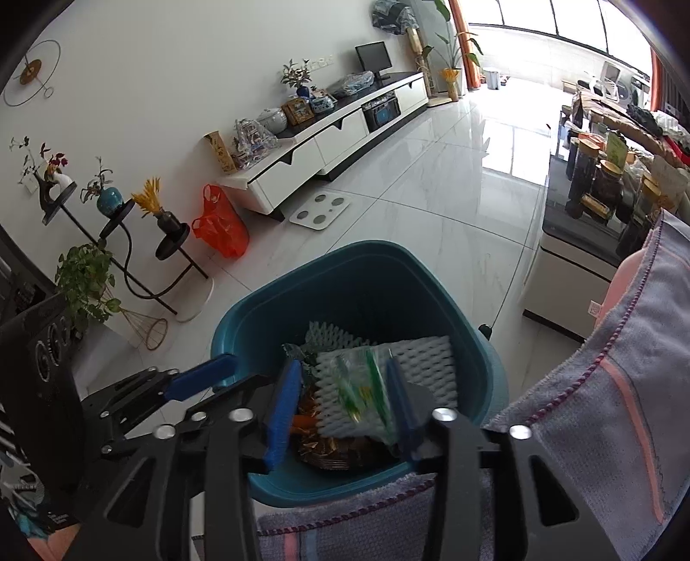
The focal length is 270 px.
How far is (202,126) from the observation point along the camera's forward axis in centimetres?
114.5

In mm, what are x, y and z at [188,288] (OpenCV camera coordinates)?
(-945, -52, 1452)

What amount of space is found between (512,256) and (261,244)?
1286 mm

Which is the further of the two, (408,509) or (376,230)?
(376,230)

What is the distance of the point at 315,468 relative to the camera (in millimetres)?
214

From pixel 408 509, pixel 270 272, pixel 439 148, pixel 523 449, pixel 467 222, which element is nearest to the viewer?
pixel 523 449

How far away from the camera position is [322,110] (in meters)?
1.405

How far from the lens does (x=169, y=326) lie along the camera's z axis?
52.24 inches

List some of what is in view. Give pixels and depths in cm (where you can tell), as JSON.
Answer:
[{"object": "clear green-printed wrapper", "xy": [362, 388]}, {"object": "TV cabinet", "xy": [328, 142], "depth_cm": 144.5}]

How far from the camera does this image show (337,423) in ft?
0.664

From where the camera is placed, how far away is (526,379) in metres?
0.655

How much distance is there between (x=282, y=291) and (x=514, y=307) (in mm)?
869

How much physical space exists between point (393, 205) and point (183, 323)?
1.316 meters

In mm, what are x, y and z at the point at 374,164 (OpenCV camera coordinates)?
(222, -883, 1603)

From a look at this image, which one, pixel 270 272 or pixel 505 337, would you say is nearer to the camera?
pixel 505 337

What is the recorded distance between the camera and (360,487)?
125mm

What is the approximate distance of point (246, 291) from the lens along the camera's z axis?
49.74 inches

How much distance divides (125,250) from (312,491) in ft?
4.975
